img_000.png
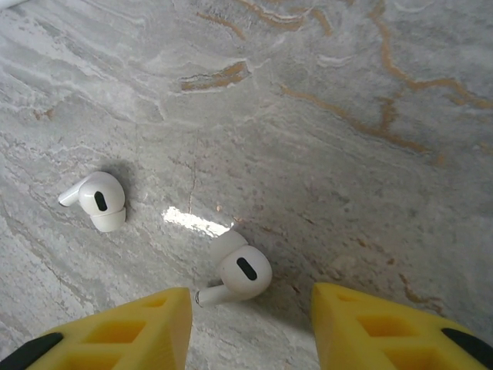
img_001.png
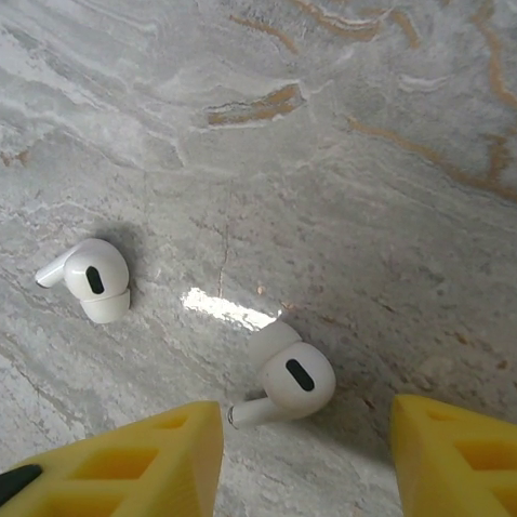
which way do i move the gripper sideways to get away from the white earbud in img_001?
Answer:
right
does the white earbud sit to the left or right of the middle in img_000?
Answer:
left
